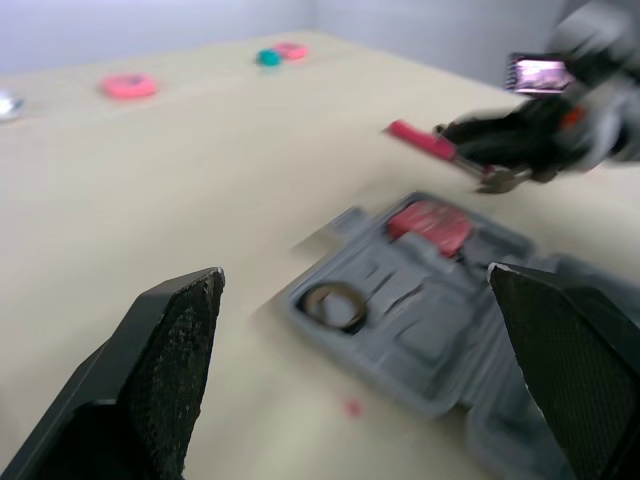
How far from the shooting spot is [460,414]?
0.687ft

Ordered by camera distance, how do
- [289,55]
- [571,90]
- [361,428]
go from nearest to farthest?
[361,428] < [571,90] < [289,55]

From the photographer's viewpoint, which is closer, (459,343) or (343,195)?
(459,343)

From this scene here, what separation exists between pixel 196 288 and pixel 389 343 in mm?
168

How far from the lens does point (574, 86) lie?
29.8 cm

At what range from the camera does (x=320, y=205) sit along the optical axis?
1.134ft

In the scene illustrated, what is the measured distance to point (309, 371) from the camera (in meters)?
0.216

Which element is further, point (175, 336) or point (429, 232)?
point (429, 232)

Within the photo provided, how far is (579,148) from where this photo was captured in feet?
1.025

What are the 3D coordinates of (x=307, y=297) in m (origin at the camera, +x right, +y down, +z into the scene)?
(-0.010, 0.036, 0.245)

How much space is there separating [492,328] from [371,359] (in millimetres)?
82

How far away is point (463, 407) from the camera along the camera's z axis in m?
0.212

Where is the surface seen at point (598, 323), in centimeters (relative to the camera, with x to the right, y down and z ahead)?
(4.6, 1.4, 6.5)

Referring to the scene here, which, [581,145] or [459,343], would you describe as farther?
[581,145]

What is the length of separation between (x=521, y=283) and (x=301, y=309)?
0.168 m

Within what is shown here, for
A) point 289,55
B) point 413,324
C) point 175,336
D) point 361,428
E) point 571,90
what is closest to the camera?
point 175,336

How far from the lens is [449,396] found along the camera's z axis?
8.06 inches

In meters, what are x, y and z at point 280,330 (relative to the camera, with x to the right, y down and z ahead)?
(-0.026, 0.054, 0.234)

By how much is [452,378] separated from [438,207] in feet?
0.551

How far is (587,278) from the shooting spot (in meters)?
0.301

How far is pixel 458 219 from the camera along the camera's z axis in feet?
1.092

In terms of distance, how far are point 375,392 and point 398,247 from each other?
117mm

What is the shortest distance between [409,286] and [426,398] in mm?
81
